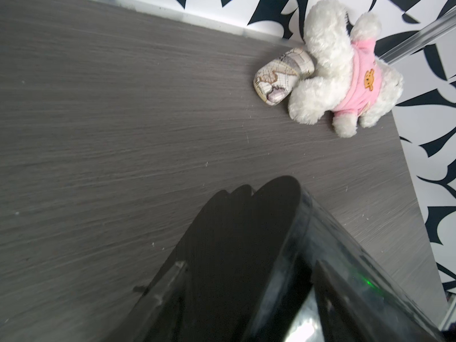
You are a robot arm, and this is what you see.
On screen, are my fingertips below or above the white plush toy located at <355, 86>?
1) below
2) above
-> 1
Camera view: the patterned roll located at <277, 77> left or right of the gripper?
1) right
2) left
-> 1
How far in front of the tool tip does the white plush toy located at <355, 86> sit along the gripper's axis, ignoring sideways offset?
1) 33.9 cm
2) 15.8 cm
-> 1
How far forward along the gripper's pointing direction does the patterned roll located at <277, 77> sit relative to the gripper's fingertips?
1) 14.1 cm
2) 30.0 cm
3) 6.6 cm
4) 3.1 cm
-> 2
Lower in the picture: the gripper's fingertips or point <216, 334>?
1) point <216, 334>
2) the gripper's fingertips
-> 1
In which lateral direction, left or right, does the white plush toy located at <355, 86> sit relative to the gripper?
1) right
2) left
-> 1
